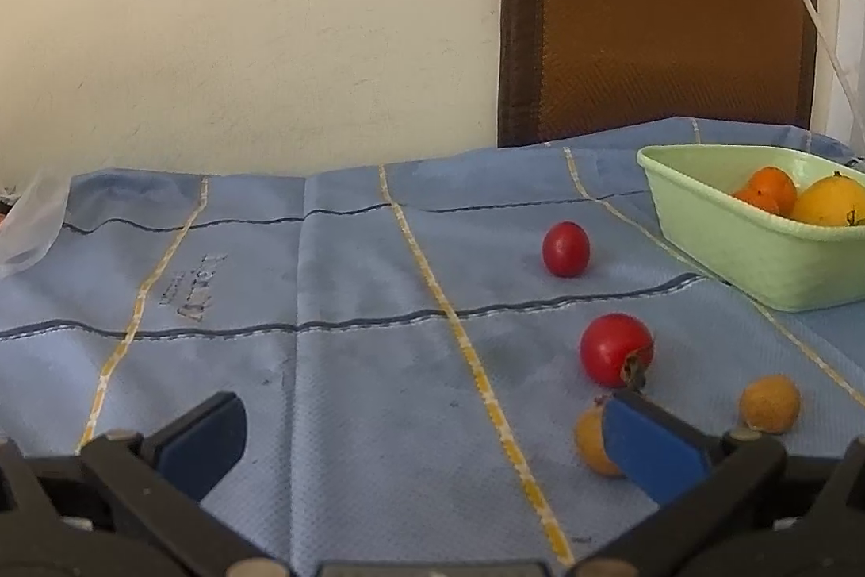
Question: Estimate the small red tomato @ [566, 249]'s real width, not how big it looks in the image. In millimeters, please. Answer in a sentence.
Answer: To fit around the small red tomato @ [566, 249], the fingers should spread 27 mm.

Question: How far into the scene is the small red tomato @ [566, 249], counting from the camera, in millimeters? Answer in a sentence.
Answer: Measured from the camera, the small red tomato @ [566, 249] is 312 mm away.

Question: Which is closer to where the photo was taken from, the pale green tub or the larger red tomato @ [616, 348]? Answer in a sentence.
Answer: Of the larger red tomato @ [616, 348] and the pale green tub, the one nearer the lens is the larger red tomato.

